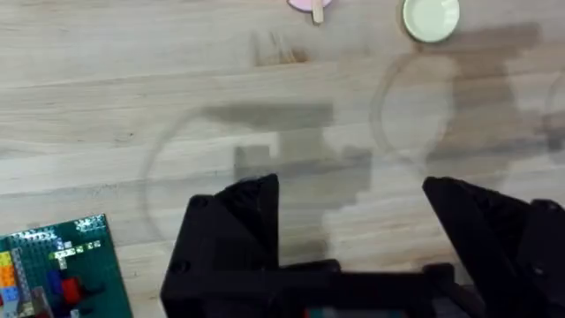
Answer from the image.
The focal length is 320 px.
> What is the true 3D distance from the spot at pixel (415, 254) to the spot at pixel (440, 258)? A rough figure will do.
4 cm
> Can you tell how far the spot at pixel (146, 122) is from the camera? A rough figure will do.
43 cm
> what depth is the spot at pixel (71, 263) at
A rough figure will do.
44 cm
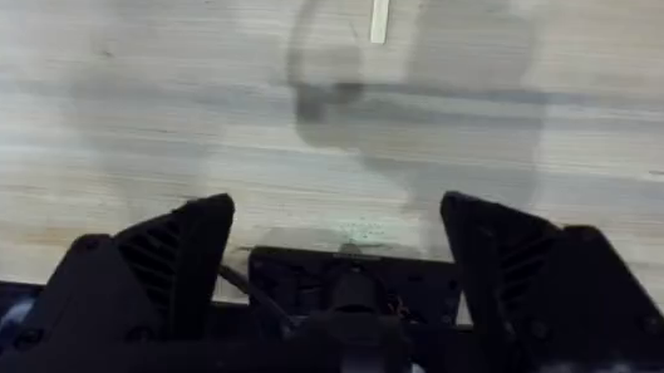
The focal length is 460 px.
> What is the true 3D distance from the spot at pixel (155, 146) to the spot at pixel (595, 222)? A rough figure will do.
39 cm
> Can you tell how far the spot at pixel (155, 146) is from the camera? A rough figure will do.
40 cm
> what depth is the spot at pixel (267, 194) at
A rough figure will do.
41 cm
